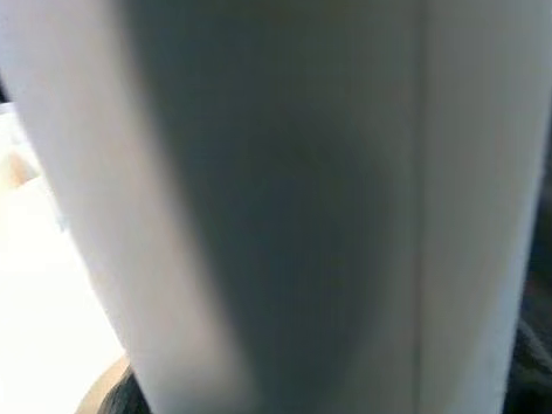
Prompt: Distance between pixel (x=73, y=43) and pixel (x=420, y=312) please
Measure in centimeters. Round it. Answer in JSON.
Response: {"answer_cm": 5}

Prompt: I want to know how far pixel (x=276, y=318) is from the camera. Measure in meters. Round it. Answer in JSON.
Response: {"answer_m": 0.05}

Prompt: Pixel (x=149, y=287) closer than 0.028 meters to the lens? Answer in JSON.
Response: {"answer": false}

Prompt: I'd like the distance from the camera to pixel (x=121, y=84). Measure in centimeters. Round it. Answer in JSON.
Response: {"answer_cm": 5}

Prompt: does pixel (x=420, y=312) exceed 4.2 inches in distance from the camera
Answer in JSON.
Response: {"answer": false}

